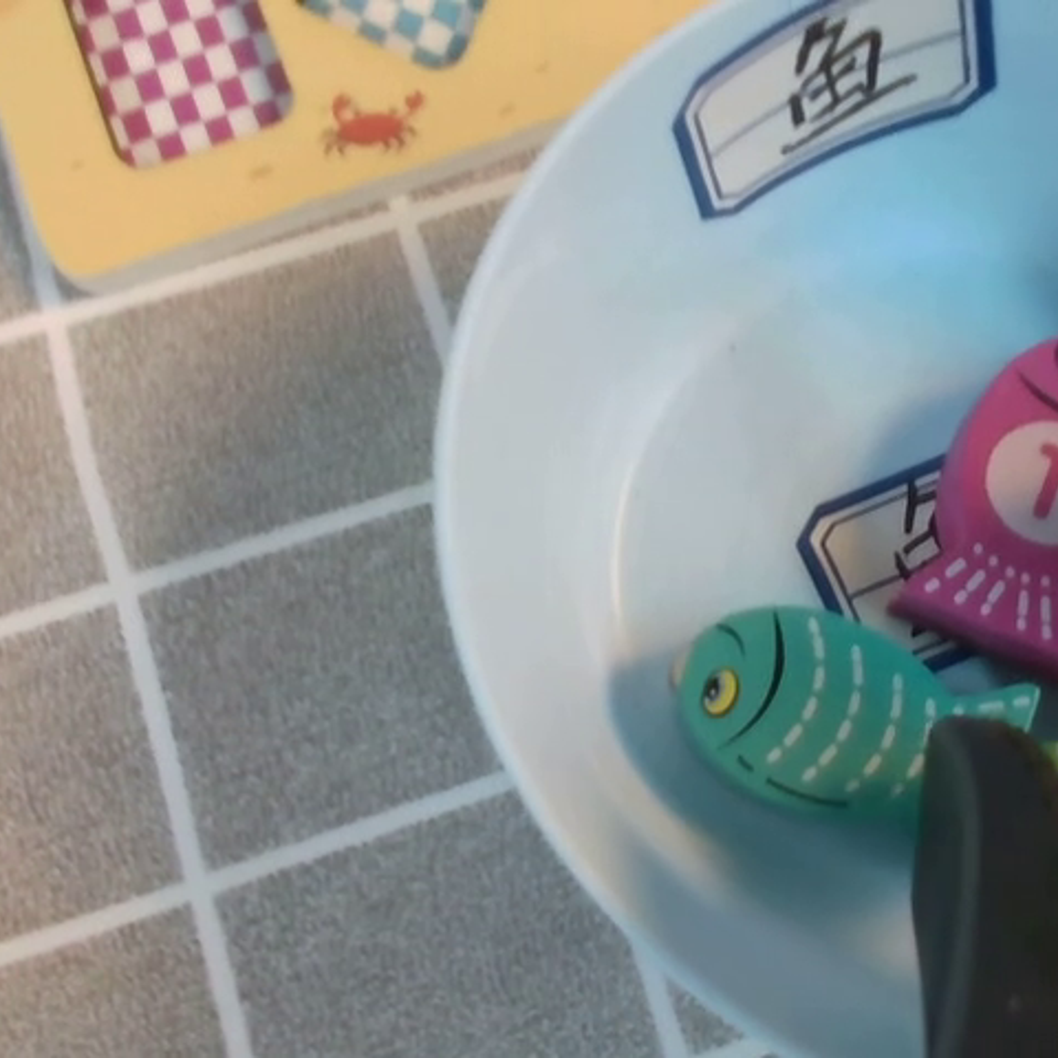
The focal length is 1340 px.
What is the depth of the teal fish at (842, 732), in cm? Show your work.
True span ≈ 2.1 cm
Opposite edges: (813, 814), (878, 634)
Apparent span = √((878 - 813)² + (814 - 634)²) = 191 px
Depth = focal length × true span / apparent span = 1340 × 2.1 / 191 = 14.7 cm
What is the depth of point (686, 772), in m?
0.16
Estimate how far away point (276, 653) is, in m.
0.17
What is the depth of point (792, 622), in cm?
15.1
